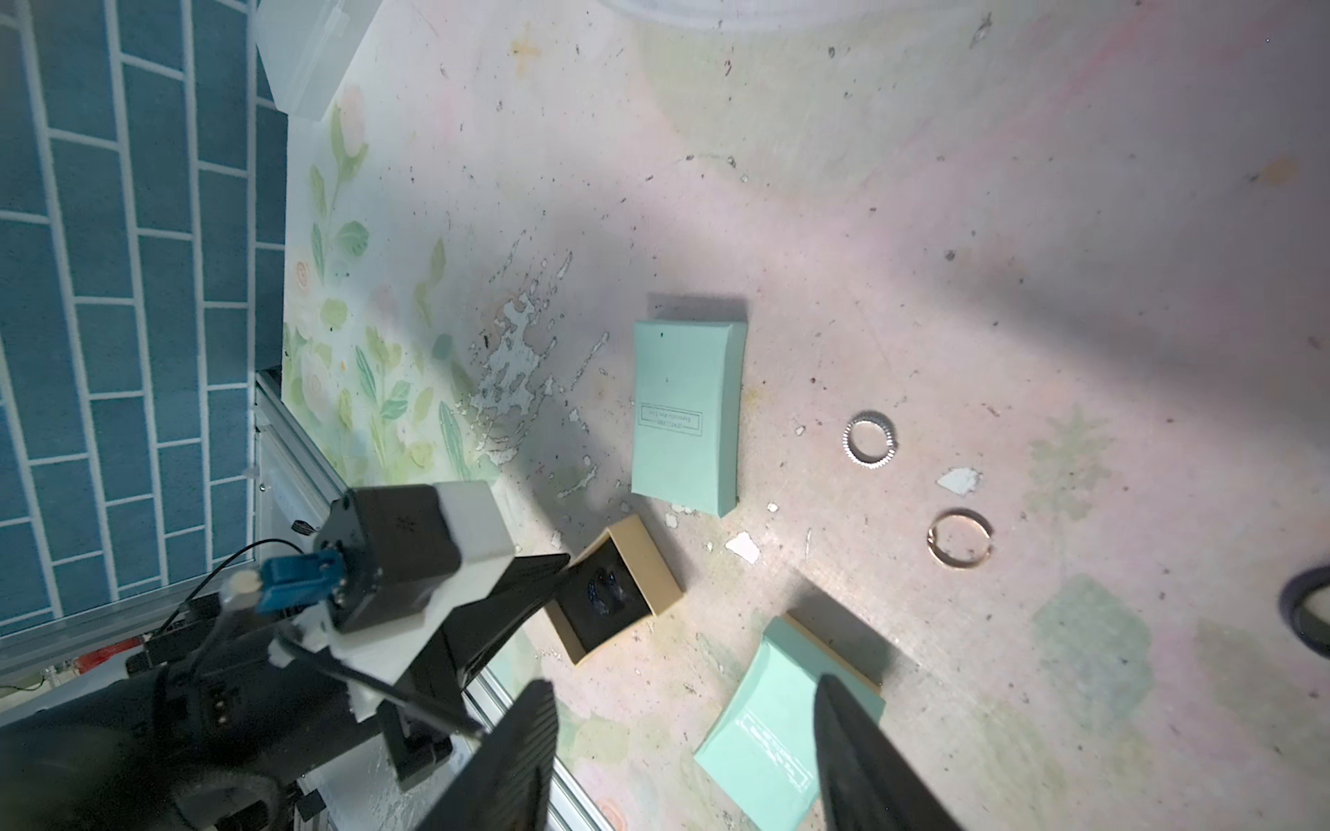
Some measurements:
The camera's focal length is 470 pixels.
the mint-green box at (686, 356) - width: 4.9 centimeters.
